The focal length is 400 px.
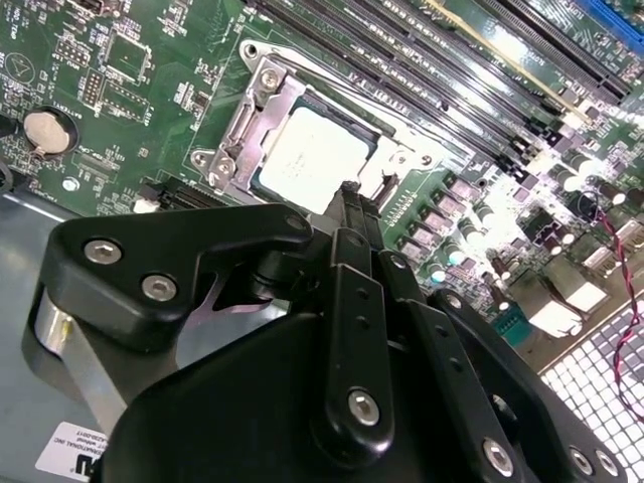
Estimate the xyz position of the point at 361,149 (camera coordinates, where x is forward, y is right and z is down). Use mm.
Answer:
(182, 19, -41)

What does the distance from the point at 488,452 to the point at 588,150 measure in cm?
17.9

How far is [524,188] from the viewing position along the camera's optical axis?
200 millimetres

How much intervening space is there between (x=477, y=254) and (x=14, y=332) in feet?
0.712

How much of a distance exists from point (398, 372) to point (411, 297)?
0.028m

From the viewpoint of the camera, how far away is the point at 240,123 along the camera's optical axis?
0.178 m

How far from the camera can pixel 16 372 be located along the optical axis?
14.0 cm

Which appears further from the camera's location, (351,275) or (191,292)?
(351,275)

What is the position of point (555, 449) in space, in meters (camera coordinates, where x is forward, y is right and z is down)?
(0.077, 0.046, 0.041)

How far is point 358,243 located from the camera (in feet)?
0.394

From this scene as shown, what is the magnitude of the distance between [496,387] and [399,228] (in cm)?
12.4

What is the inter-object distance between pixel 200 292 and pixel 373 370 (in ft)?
0.149

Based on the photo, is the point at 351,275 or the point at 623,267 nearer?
the point at 351,275

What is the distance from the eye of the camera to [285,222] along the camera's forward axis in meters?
0.110

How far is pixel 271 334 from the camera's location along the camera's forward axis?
0.078 metres

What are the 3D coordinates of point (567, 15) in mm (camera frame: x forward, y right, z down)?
(160, 100, -91)

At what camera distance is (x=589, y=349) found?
0.655ft

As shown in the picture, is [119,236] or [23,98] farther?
[23,98]

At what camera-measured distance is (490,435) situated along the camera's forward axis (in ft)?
0.221

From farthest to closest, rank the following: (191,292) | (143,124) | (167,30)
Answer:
1. (143,124)
2. (167,30)
3. (191,292)

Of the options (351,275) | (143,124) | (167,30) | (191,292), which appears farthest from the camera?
(143,124)

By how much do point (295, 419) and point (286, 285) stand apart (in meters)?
0.049

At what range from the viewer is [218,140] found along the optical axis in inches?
7.44
